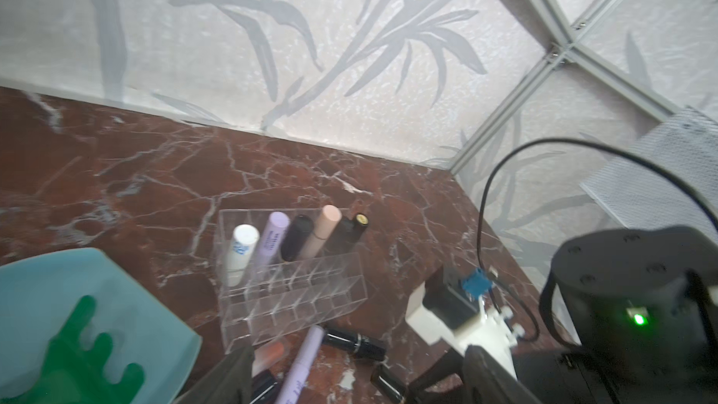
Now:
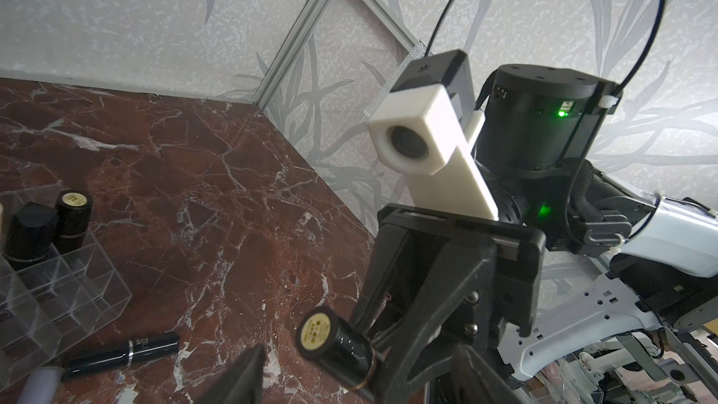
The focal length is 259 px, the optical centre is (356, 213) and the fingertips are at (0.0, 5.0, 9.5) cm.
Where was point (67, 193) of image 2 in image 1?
[359, 214]
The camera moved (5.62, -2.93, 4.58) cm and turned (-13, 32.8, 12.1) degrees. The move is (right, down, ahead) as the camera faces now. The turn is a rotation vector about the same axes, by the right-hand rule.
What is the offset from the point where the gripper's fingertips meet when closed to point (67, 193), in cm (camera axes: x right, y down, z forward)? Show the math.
Match in image 1: (359, 214)
Lens distortion: small
Corrected for the turn = (359, 214) rotated by (13, -32.8, -12.1) degrees = (184, 165)
Shift in x = 184 − 67 = 117 px
Pixels from centre = 184 − 356 = -172 px
Depth = (focal length × move right − pixels from centre × move ahead) ÷ shift = (259 × 5.62 − (-172) × 4.58) ÷ 117 = (1455.58 − (-787.76)) ÷ 117 = 2243.34 ÷ 117 = 19.2 cm
Right of the camera = (x − centre x) × depth ÷ focal length = (67 − 356) × 19.2 ÷ 259 = -21.4 cm
Down from the camera = (y − centre y) × depth ÷ focal length = (193 − 213) × 19.2 ÷ 259 = -1.5 cm
Offset = (right, down, depth) − fingertips = (-21.4, -1.5, 19.2) − (0.0, 5.0, 9.5) = (-21.4, -6.5, 9.7) cm
Between the fingers? no
